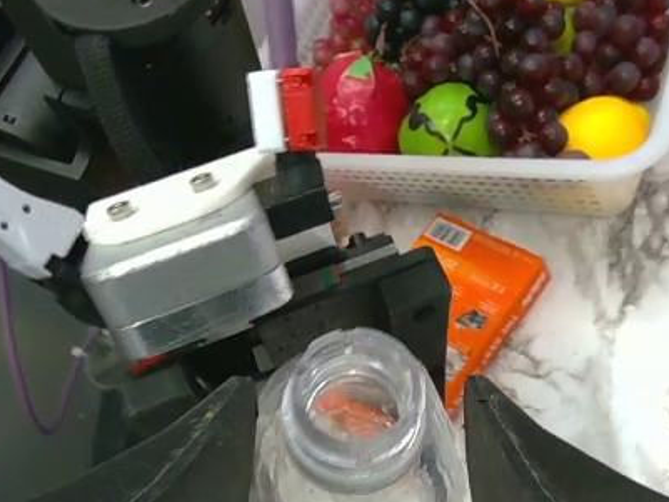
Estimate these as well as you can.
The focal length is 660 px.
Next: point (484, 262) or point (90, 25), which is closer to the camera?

Point (90, 25)

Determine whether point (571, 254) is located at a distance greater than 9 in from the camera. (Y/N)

Y

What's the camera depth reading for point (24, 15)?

Roughly 8.3 in

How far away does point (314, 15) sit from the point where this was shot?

Roughly 24.3 in

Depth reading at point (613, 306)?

Roughly 17.0 in

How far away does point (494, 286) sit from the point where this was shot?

Roughly 17.9 in

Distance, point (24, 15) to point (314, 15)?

Roughly 17.2 in

